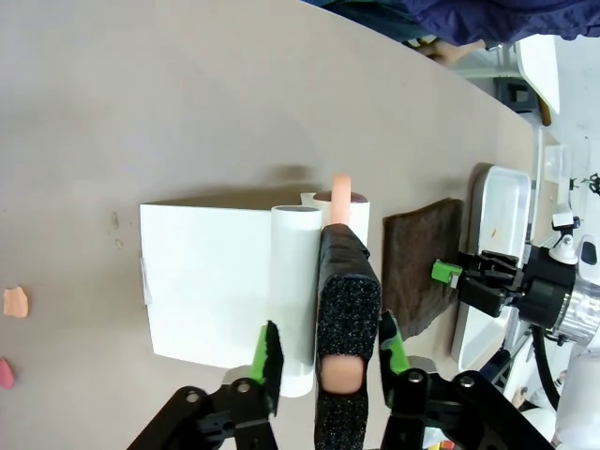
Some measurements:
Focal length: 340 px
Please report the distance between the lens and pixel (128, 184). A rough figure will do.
19 cm
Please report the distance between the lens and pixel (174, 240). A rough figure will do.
19 cm
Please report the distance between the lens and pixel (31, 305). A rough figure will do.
16 cm
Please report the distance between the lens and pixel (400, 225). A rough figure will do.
35 cm
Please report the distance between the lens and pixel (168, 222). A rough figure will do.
19 cm
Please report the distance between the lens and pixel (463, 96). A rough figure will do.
43 cm
